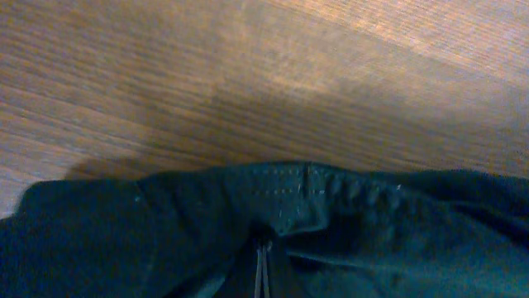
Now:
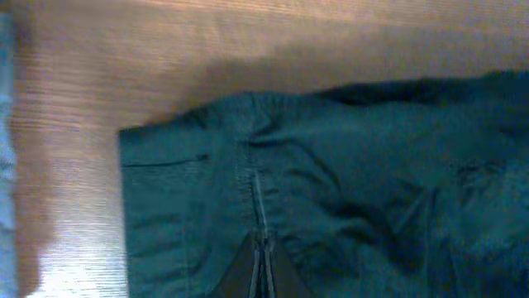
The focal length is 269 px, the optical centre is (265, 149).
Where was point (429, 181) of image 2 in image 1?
out of view
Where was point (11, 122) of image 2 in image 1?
out of view
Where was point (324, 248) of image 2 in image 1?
out of view
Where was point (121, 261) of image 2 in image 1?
out of view
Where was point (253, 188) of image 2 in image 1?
out of view
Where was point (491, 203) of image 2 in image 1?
out of view
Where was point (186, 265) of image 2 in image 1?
out of view
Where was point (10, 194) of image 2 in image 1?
out of view
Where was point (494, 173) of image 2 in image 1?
out of view
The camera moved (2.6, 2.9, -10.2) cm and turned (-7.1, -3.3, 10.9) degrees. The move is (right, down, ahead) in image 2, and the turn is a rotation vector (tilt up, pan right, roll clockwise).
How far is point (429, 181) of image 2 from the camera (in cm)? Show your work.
Match in image 1: out of view, so can't triangulate
Estimated depth ≈ 24.5 cm
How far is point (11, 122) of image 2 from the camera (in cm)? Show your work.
Match in image 1: out of view, so can't triangulate
Estimated depth ≈ 20.8 cm
